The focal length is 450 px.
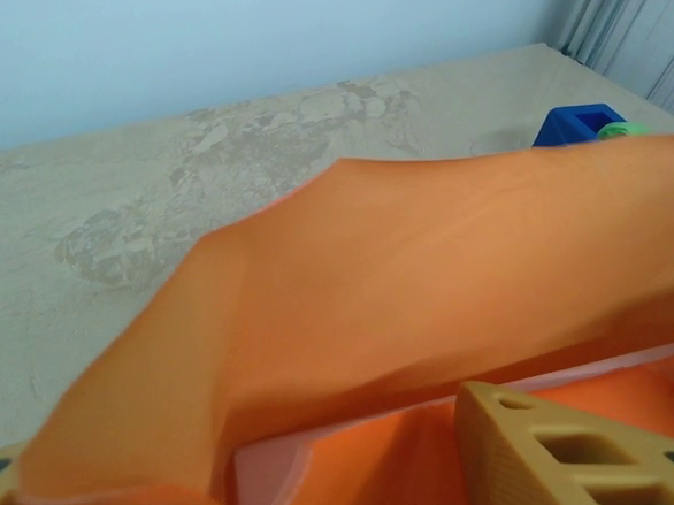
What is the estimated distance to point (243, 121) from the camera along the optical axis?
0.439 m

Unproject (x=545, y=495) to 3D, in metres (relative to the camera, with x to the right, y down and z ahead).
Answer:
(0.026, 0.031, 0.057)

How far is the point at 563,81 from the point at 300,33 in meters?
0.337

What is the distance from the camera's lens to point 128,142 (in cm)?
40.0

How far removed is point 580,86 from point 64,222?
1.939 ft

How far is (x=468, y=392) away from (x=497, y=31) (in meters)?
0.717

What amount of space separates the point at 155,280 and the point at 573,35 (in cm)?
70.6

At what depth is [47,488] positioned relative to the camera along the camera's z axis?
59 millimetres

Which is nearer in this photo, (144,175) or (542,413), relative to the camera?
(542,413)

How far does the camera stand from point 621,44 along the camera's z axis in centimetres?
63.3

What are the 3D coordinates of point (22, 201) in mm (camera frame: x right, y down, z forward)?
(-245, -39, 339)

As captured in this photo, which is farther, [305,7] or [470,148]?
[305,7]

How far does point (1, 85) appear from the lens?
381mm

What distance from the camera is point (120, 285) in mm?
296

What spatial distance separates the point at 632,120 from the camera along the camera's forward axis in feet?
1.687

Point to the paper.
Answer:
(423, 267)

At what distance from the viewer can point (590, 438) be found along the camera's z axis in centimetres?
7.1
